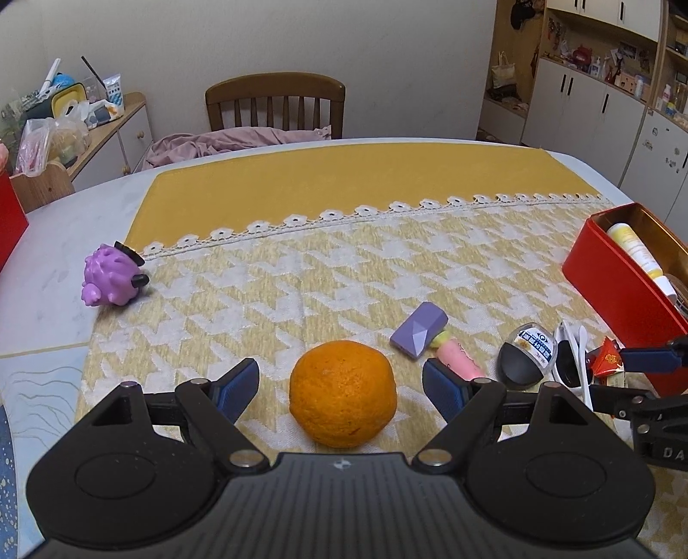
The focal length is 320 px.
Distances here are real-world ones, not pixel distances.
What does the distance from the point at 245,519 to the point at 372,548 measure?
2.2cm

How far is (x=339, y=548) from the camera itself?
0.038 m

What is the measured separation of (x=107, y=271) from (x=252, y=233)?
13.4 cm

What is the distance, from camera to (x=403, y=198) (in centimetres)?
32.8

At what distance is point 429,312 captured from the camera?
204 mm

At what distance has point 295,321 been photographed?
0.215m

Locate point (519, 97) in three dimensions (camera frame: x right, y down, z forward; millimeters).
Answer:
(1658, -1757, 2264)

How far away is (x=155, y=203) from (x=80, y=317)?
17.0cm

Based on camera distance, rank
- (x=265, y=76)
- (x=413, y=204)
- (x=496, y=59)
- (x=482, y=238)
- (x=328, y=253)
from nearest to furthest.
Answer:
(x=328, y=253) → (x=482, y=238) → (x=413, y=204) → (x=265, y=76) → (x=496, y=59)

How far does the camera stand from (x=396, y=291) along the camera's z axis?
237 mm

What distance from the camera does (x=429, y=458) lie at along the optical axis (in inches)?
2.37

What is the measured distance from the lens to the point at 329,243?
0.272m

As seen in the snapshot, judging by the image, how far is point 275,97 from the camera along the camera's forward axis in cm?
87.2

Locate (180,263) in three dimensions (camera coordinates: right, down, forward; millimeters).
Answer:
(-138, -20, 253)

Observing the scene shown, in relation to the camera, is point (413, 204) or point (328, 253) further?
point (413, 204)

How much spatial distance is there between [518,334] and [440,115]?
1.208 meters

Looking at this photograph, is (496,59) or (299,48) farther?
(496,59)

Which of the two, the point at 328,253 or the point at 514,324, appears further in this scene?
the point at 328,253

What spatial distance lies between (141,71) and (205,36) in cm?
23.1

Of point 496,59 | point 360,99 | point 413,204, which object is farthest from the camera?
point 496,59

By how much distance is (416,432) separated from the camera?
163 mm

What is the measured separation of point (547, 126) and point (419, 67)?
5.392ft

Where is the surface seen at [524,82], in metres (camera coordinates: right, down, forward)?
(1.664, -1.851, 2.120)
